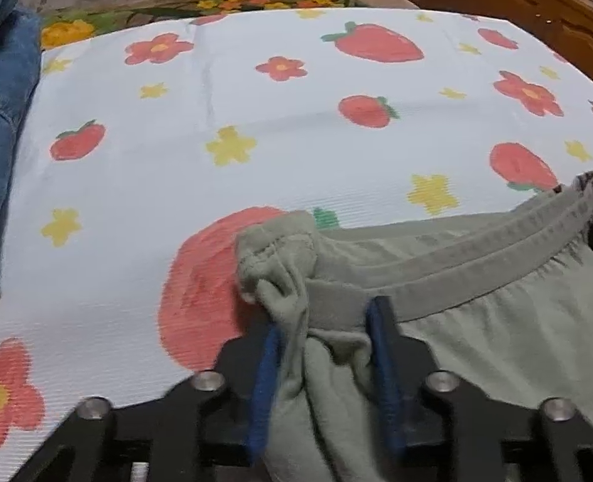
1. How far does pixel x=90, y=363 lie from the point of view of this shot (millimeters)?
115 millimeters.
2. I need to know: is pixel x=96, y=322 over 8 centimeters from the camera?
Yes.
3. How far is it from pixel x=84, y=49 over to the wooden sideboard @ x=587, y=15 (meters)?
1.430 meters.
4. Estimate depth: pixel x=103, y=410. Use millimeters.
66 millimeters.
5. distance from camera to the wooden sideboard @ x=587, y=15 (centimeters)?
86.4 centimeters.
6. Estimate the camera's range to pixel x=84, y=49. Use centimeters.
25.4 centimeters.
